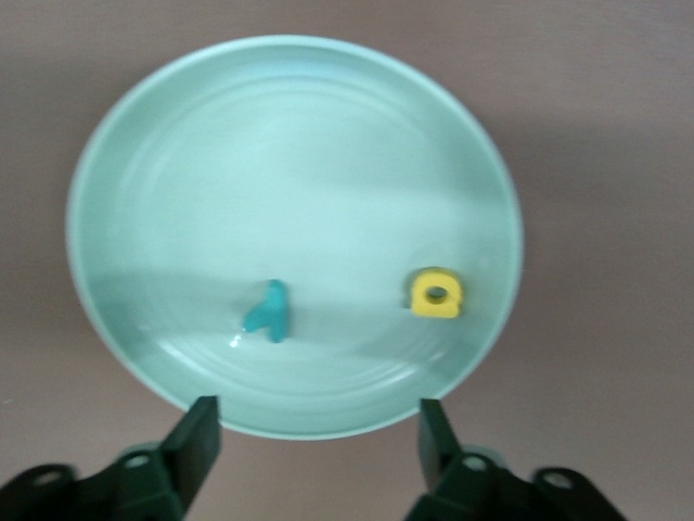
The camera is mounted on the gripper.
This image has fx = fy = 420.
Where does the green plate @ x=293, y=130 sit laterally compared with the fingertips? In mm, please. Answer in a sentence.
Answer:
In the left-right direction, the green plate @ x=293, y=130 is displaced from the claw by 13 millimeters left.
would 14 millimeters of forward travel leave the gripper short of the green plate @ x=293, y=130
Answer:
yes
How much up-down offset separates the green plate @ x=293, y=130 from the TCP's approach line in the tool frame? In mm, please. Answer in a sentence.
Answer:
In the eye-in-hand camera, the up/down gap between the gripper's aim and the green plate @ x=293, y=130 is 113 millimeters up.
